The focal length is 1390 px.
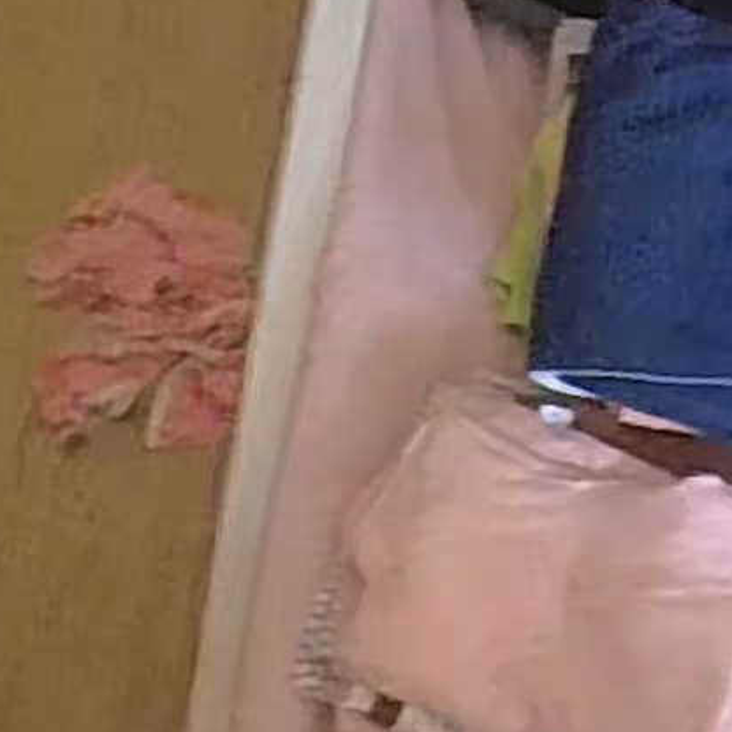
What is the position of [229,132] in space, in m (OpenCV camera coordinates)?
(-0.142, -0.242, 1.443)

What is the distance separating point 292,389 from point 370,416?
0.054 m

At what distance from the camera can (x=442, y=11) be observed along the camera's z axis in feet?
3.394

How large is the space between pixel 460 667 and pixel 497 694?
1.03 inches

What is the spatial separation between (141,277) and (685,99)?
670mm

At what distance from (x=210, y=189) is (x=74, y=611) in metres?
0.420

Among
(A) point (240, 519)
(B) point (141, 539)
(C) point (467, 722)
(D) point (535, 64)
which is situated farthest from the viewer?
(B) point (141, 539)

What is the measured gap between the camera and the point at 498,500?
861mm

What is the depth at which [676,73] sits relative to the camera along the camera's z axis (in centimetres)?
85.2

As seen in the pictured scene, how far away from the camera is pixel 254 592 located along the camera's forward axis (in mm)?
890

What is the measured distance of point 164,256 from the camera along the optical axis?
1.361 m

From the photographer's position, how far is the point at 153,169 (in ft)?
4.659

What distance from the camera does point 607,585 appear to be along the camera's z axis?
82.9cm

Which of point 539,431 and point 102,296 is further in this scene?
point 102,296

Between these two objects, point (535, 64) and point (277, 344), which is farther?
point (535, 64)

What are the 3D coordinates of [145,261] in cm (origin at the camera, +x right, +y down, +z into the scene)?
(-21.3, -10.2, 136.3)

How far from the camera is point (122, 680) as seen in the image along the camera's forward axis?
129.3cm

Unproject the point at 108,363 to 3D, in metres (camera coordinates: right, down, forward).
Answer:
(-0.245, -0.004, 1.352)

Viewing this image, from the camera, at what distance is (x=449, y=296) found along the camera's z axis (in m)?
0.959

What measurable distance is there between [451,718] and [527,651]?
0.058 m

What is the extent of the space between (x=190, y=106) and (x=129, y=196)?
0.143 m

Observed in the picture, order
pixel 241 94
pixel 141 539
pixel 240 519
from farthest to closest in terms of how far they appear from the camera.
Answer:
pixel 241 94 > pixel 141 539 > pixel 240 519

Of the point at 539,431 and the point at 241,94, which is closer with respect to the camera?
the point at 539,431
